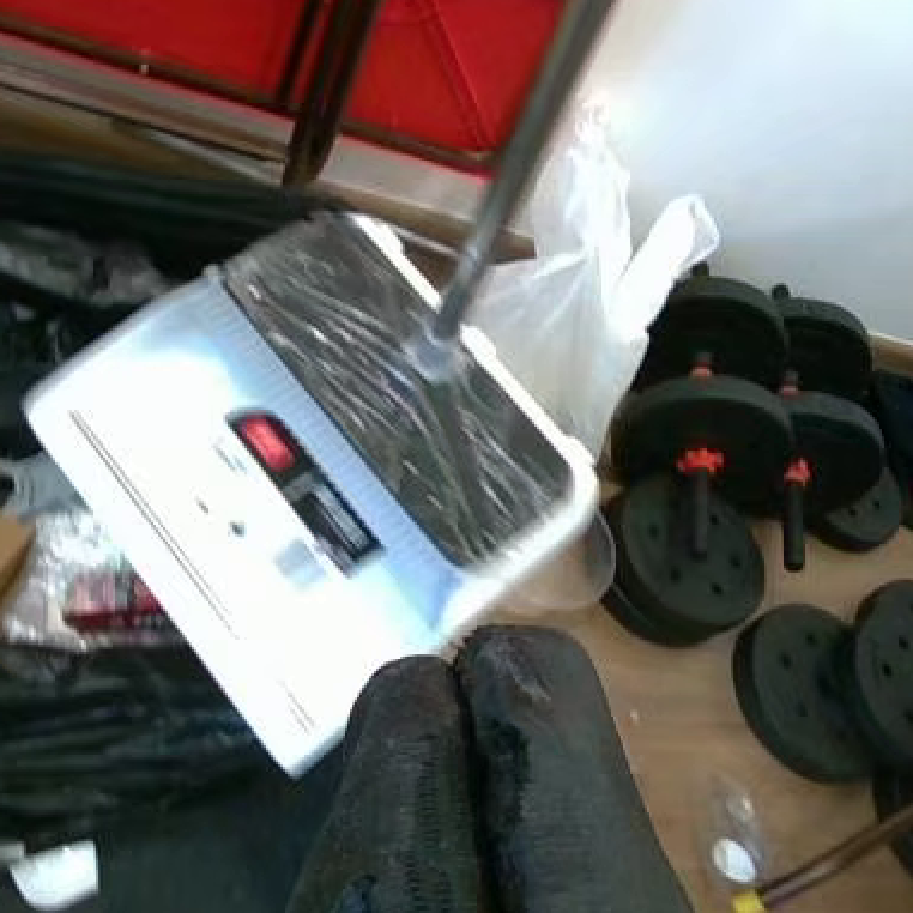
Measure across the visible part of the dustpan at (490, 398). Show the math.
Physical size ~ 22.6 cm
Edge pixels: (347, 213), (586, 522)
Size in pixels = sqrt((586 - 347)**2 + (522 - 213)**2) = 391 px
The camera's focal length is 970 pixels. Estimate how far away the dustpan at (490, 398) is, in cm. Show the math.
Depth = focal length * physical size / size in pixels = 970 * 22.6 / 391 = 56.1 cm
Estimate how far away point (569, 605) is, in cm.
106.1
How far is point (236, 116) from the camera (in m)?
0.970
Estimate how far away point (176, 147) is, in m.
1.007
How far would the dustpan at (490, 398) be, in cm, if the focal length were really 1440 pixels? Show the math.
Depth = focal length * physical size / size in pixels = 1440 * 22.6 / 391 = 83.2 cm
